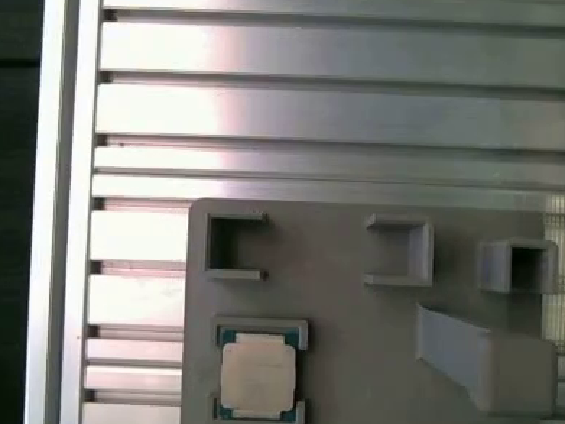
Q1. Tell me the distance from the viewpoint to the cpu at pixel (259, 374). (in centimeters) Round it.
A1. About 33 centimeters.

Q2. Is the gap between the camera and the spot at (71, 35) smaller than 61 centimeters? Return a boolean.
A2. True

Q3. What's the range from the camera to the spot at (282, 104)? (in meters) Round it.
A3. About 0.36 meters.

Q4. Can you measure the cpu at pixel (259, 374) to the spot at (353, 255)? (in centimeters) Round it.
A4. About 9 centimeters.

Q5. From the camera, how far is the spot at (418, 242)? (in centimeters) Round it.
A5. About 33 centimeters.

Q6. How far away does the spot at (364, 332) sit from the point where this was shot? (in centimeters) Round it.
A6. About 35 centimeters.

